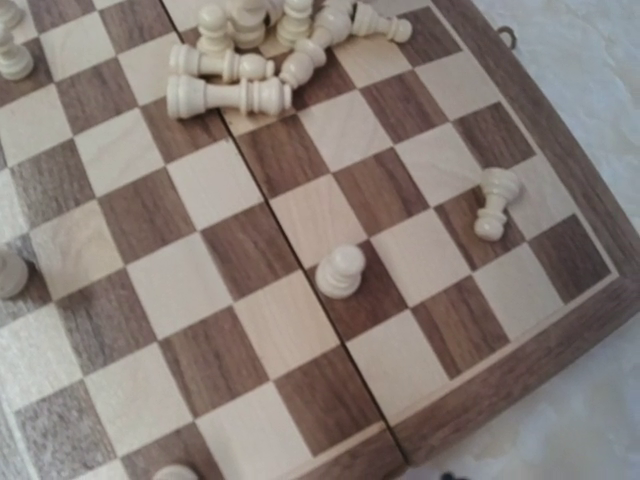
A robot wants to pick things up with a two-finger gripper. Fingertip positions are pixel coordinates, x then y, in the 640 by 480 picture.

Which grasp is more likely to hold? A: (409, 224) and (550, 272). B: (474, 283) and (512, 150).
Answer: B

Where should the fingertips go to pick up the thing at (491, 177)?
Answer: [[419, 185], [556, 235]]

